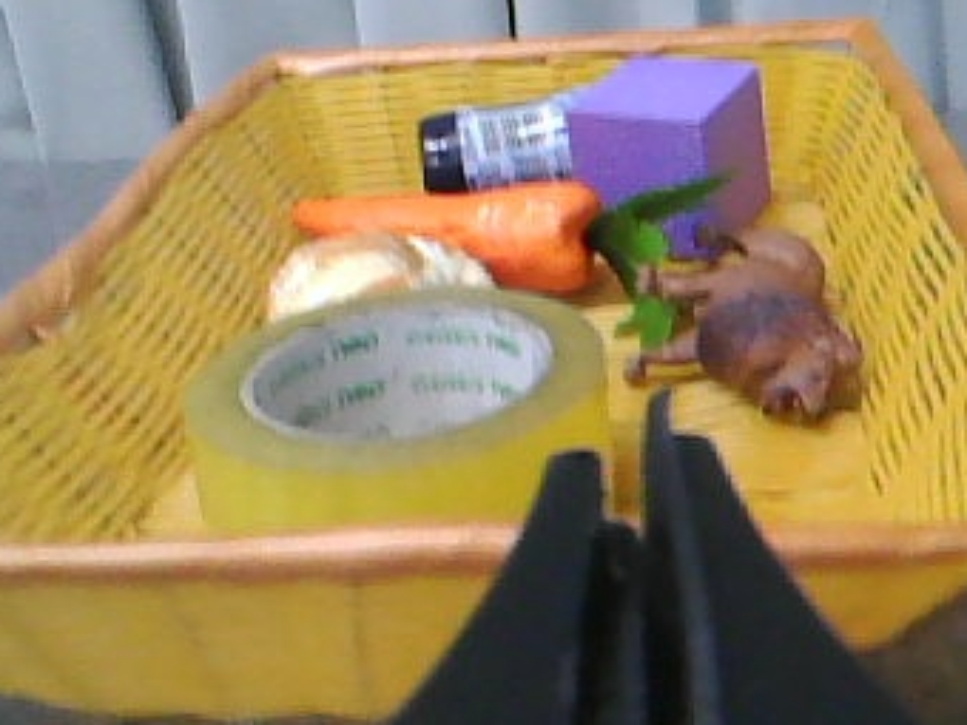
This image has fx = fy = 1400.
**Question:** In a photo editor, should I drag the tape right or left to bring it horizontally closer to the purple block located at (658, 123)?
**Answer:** right

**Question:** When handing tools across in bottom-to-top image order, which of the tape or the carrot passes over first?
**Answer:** the tape

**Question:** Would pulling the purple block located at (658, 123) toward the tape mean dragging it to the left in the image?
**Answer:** yes

